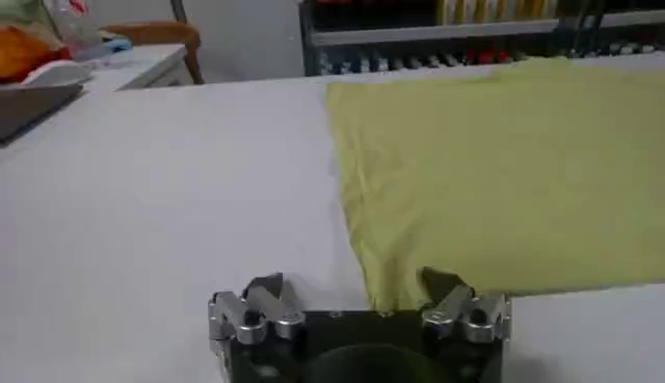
**Estimate the true distance between the surface at (x=308, y=47) and the surface at (x=68, y=267). In m, please.**
Approx. 1.059 m.

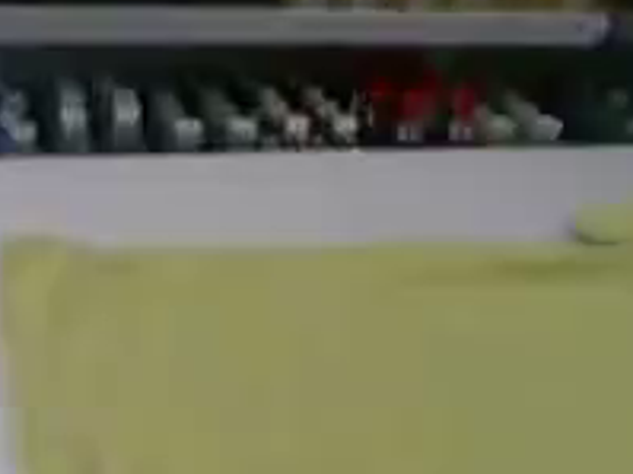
**Estimate the true distance between the surface at (x=116, y=380) and the surface at (x=186, y=313). In m, please.**
Approx. 0.059 m.

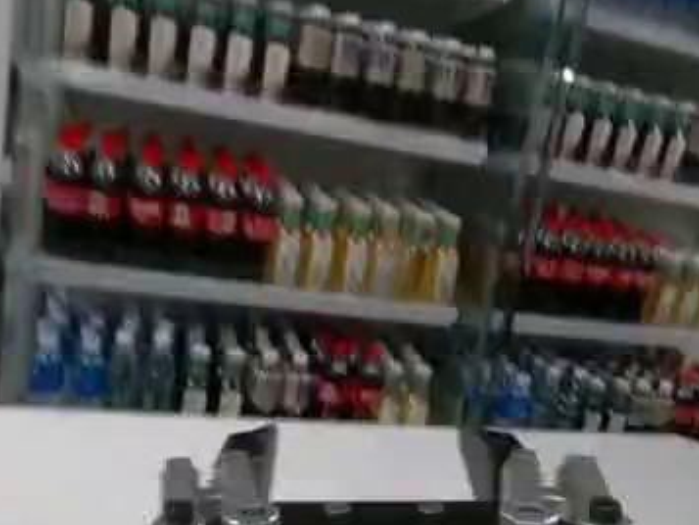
**Estimate the true distance between the surface at (x=220, y=87) and the surface at (x=130, y=181). In m, please.**
Approx. 0.249 m.

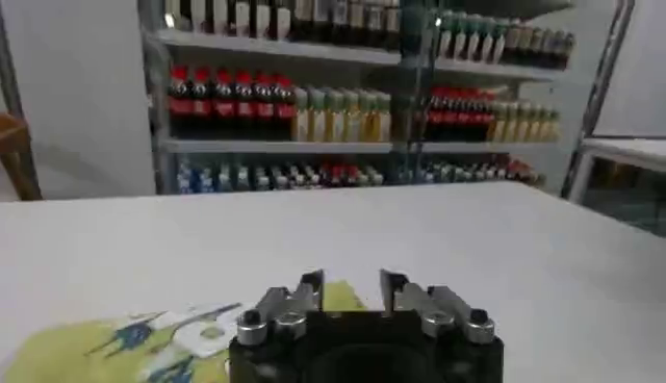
**Estimate the true distance between the surface at (x=183, y=252) and the surface at (x=236, y=133). In m, please.**
Approx. 0.949 m.

